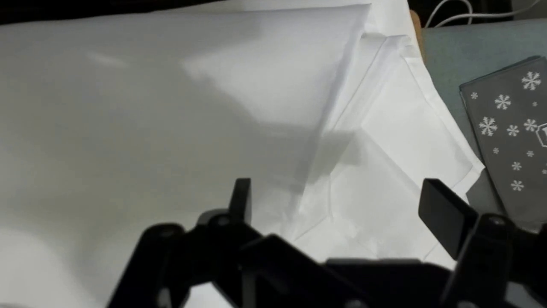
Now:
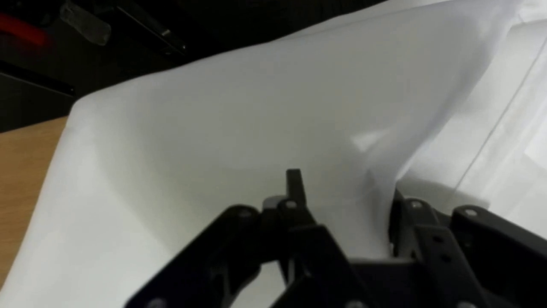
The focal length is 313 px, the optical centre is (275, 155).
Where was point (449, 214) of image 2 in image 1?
on the gripper
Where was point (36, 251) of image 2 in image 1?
out of view
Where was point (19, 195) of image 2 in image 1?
out of view
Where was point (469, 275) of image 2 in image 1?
on the gripper
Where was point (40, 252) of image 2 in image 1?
out of view
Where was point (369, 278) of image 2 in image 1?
on the gripper
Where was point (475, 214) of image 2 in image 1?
on the gripper
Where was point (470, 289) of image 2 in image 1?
on the gripper
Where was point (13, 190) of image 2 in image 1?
out of view
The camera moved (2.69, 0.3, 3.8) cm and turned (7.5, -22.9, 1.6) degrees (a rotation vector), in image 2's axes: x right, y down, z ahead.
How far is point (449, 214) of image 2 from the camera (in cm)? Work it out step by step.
Same point in image 1: it moves with the camera, so can't triangulate
Depth ≈ 15.2 cm
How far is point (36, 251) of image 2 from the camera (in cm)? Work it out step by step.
Same point in image 1: out of view, so can't triangulate
Depth ≈ 21.9 cm
